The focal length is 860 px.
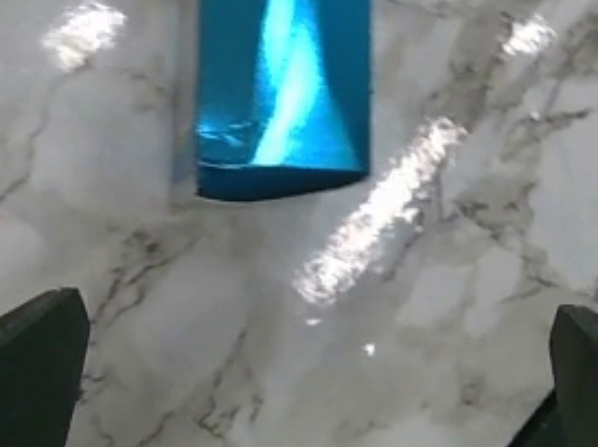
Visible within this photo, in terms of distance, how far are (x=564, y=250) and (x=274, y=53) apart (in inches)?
4.74

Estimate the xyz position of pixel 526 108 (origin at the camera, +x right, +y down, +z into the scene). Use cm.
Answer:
(6.8, -3.4, 25.1)

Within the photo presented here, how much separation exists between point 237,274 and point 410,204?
2.08 inches

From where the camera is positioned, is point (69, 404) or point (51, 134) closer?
point (69, 404)

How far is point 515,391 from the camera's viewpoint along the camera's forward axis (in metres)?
0.247

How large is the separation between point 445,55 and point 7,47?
11.8 centimetres

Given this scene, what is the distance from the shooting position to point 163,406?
0.723ft

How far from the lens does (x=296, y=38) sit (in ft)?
0.592

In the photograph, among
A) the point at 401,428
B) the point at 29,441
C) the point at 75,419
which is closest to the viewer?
the point at 29,441

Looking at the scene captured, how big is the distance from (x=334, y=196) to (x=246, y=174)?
5.9 centimetres

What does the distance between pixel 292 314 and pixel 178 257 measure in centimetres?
3.4

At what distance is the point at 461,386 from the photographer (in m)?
0.243

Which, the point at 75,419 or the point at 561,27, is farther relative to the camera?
the point at 561,27

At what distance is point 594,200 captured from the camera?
10.09 inches

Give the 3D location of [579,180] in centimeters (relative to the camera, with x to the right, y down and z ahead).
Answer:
(8.5, -1.3, 25.5)

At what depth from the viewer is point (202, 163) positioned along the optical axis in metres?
0.176

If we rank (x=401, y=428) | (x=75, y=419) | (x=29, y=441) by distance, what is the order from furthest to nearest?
1. (x=401, y=428)
2. (x=75, y=419)
3. (x=29, y=441)

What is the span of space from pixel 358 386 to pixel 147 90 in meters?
0.097

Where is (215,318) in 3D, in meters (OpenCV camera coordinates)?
(-0.021, 0.025, 0.225)

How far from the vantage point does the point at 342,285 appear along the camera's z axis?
234mm

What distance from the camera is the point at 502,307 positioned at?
0.810ft

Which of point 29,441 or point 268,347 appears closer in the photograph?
point 29,441

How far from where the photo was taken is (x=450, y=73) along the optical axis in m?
0.245
